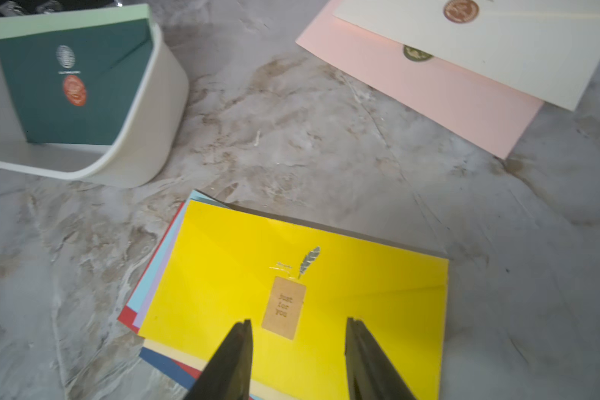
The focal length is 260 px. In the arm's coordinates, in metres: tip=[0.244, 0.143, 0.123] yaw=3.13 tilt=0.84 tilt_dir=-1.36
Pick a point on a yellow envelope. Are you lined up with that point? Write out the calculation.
Yellow envelope: pixel (334, 277)
Spot straight below the gripper: (333, 311)
Offset right in the image ≈ 0.002 m
Offset up in the image ≈ 0.022 m
Image right, in the arm's axes = (cos(yaw), sin(yaw)) = (cos(3.13), sin(3.13)) = (-1.000, 0.012)
Image up, in the arm's axes = (-sin(yaw), cos(yaw)) = (-0.012, -1.000)
Move = offset right × image right + offset up × image up = 0.002 × (-1.000, 0.012) + 0.022 × (-0.012, -1.000) = (-0.002, -0.022) m
Target = tip + move = (0.244, 0.143) + (-0.002, -0.022) = (0.242, 0.121) m
Length of the move = √((-0.002)² + (-0.022)²) = 0.022 m
Lined up (within 0.02 m)? 0.022 ≥ 0.02, so no
